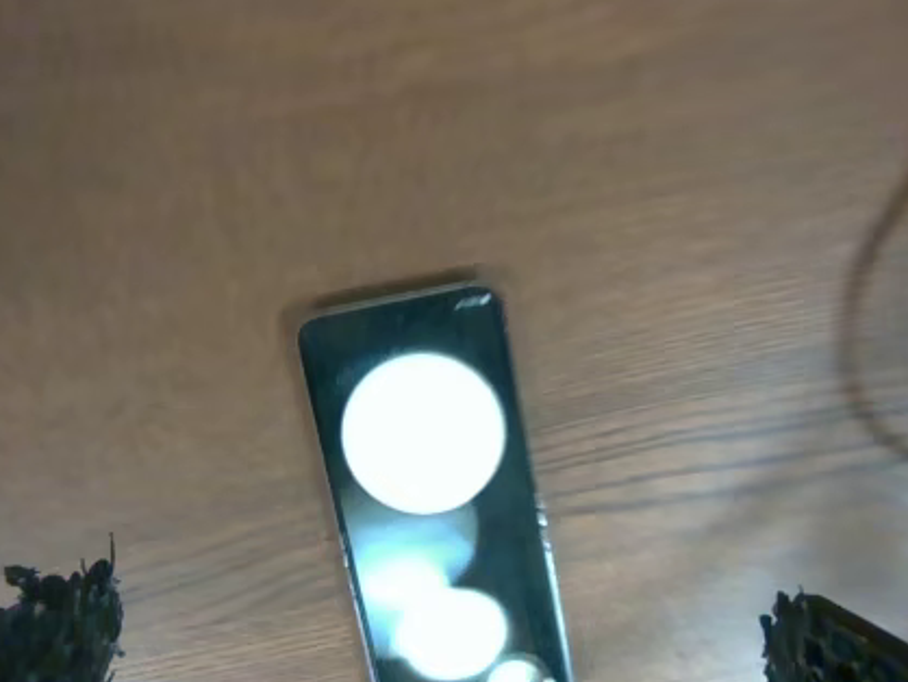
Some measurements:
sideways alignment to the phone at column 405, row 352 (centimeters; count right as positive): -1.8
the phone at column 405, row 352 depth along approach from the jaw tips (centimeters): 15.1
